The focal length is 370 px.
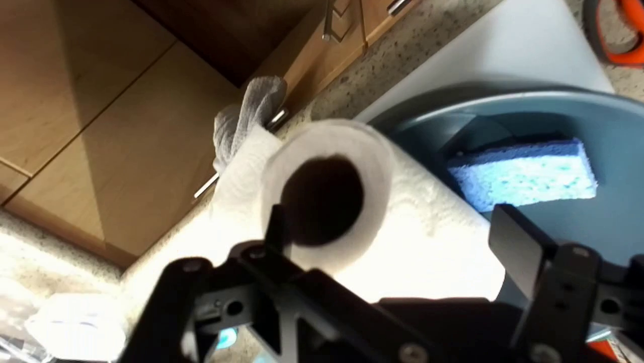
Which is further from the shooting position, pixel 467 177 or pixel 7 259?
pixel 7 259

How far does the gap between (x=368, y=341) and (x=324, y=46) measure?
0.586 meters

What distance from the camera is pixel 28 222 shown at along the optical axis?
1.715 ft

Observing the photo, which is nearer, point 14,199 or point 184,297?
point 184,297

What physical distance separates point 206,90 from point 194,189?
0.361 meters

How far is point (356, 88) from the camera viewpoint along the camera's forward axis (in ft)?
1.088

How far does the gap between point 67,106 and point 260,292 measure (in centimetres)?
75.5

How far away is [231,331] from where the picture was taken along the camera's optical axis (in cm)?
60.6

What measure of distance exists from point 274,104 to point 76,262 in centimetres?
37.0

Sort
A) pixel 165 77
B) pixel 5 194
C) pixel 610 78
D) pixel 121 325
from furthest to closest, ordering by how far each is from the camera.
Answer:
pixel 165 77, pixel 121 325, pixel 5 194, pixel 610 78

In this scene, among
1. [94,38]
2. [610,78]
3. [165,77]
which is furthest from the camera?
[165,77]

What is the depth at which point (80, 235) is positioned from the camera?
22.52 inches

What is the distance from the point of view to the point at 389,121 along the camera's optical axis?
0.344 meters

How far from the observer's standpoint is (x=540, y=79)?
0.309m

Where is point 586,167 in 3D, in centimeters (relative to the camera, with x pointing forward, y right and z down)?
(29.3, 20.8, -1.2)

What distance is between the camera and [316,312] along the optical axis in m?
0.084

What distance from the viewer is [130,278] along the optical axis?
54.8 centimetres

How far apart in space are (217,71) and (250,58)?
119 mm

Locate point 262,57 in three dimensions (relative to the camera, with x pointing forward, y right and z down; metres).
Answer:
(1.167, -0.195, -0.395)

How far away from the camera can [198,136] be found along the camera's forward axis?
89.8cm

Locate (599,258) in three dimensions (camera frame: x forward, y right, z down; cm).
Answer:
(11.5, 8.5, 2.4)

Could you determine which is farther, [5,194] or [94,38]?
[94,38]

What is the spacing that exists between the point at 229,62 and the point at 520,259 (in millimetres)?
1180
